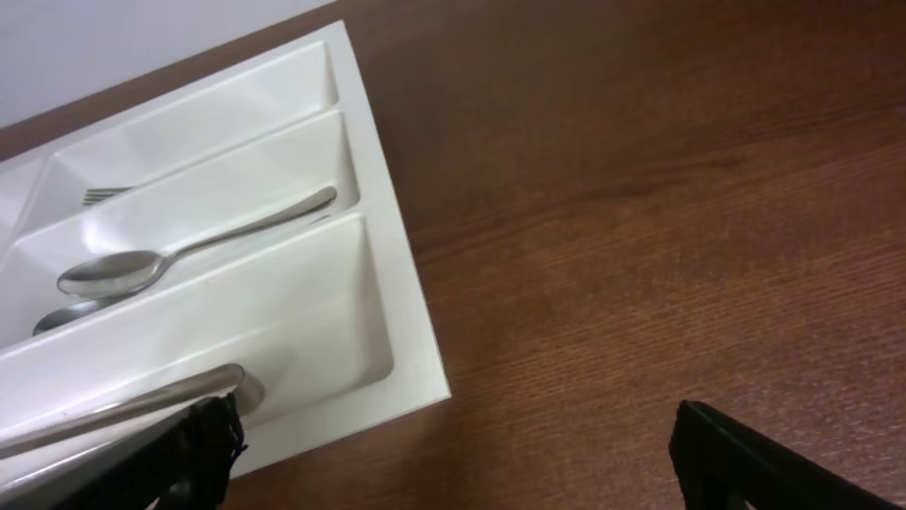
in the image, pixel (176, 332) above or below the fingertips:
above
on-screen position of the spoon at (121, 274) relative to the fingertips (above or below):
above
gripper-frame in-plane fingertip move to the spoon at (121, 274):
0.22 metres to the left, 0.07 metres down
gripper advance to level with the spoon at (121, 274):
0.20 metres
